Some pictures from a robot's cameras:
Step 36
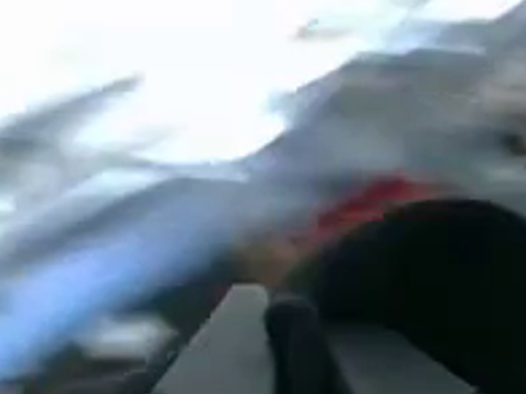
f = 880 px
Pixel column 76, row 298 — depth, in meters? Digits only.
3.11
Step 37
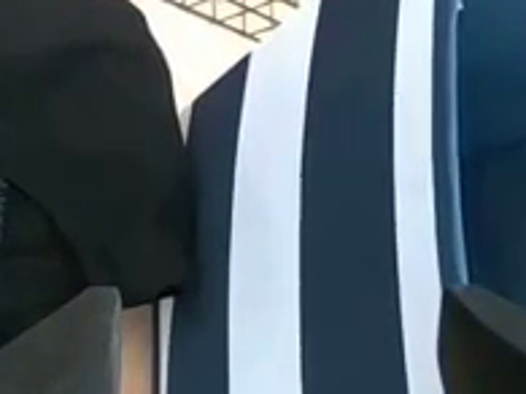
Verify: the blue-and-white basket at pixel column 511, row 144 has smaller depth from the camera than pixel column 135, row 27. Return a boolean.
False
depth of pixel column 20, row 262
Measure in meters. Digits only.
0.44
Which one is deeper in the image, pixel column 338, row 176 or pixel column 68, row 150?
pixel column 68, row 150
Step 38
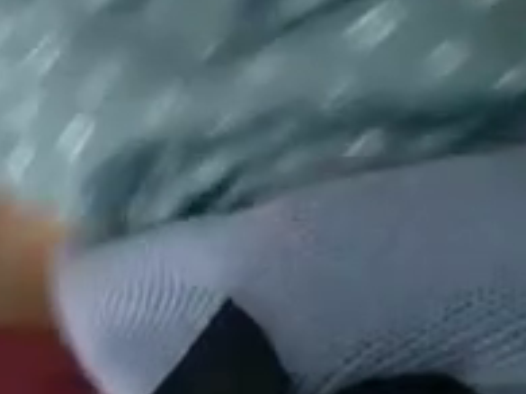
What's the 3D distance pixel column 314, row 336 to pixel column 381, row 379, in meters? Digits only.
0.01
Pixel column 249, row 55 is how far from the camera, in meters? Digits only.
0.11
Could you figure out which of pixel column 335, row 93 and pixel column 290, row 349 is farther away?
pixel column 335, row 93
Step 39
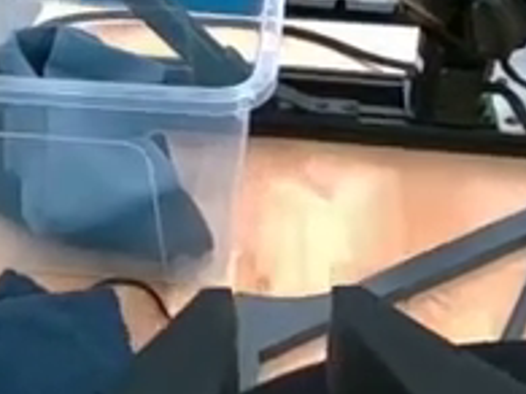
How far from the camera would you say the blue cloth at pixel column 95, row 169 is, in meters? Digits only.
0.48
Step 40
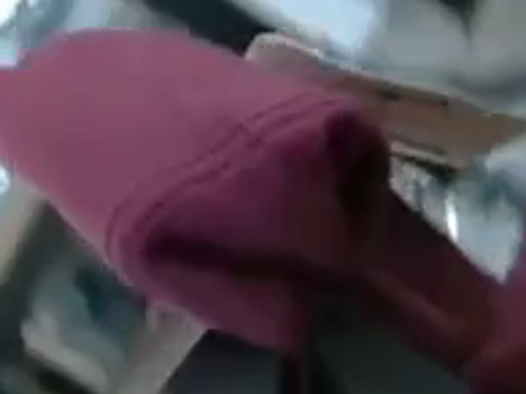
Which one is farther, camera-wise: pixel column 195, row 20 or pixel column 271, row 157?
pixel column 195, row 20
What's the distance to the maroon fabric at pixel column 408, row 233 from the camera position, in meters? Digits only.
0.12
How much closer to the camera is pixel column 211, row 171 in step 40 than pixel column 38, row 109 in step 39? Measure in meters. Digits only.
0.35
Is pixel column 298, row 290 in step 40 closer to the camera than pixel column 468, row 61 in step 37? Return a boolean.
True
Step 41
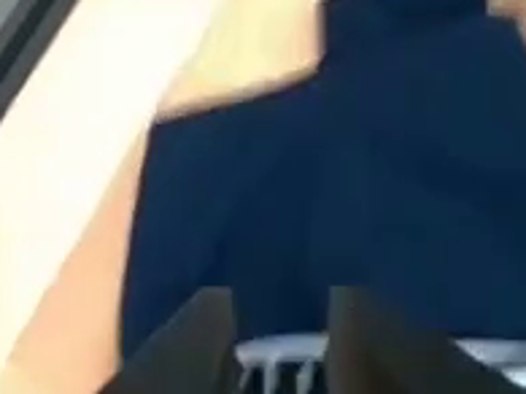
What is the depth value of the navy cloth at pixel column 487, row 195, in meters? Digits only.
0.24
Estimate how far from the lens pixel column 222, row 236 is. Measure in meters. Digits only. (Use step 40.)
0.10
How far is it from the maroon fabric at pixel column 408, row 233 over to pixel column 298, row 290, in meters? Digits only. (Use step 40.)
0.02
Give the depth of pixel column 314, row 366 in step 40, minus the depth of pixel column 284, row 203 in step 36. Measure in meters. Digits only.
-3.18
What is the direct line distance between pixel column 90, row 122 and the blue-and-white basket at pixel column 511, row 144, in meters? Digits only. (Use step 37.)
0.31
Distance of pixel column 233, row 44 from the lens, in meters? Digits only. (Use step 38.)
0.12
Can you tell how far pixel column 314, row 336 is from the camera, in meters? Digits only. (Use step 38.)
0.09
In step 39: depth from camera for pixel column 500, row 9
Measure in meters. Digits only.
0.58
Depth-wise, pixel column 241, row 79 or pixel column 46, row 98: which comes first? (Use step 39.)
pixel column 46, row 98
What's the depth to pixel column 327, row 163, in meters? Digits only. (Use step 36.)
3.30
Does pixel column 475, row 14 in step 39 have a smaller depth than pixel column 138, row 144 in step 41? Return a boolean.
False
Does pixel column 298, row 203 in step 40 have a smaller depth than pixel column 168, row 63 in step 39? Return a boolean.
True
